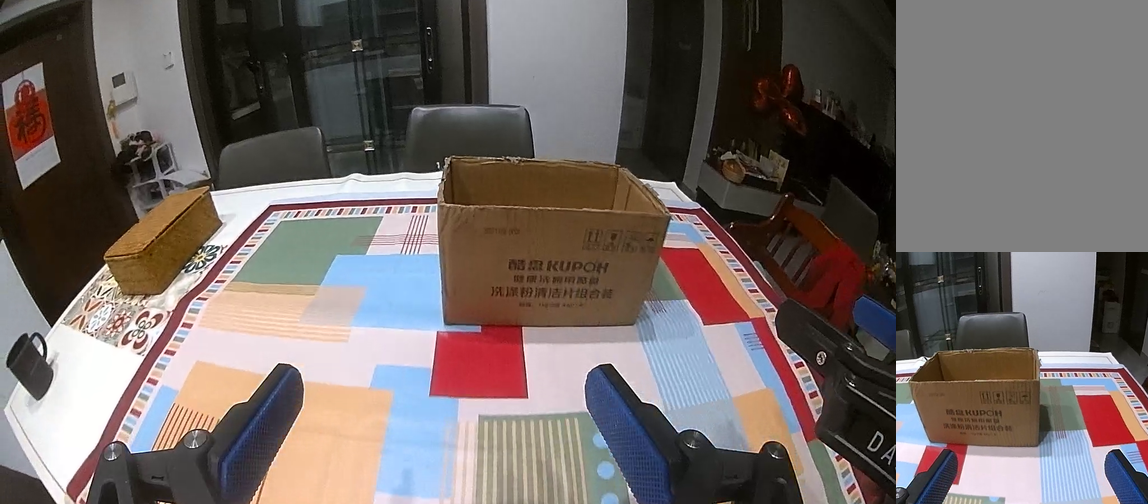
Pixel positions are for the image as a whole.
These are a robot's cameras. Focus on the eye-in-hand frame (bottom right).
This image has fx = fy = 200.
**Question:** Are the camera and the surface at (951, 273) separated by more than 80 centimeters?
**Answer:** Yes.

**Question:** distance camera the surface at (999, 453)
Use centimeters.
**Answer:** About 37.1 centimeters.

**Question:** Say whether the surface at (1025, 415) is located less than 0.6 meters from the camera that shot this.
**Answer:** Yes.

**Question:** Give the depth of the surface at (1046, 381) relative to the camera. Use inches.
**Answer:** The depth is 23.7 inches.

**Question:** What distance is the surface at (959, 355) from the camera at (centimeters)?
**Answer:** 44.6 centimeters from the camera.

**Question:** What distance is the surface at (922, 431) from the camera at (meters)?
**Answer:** I'd say 0.423 meters.

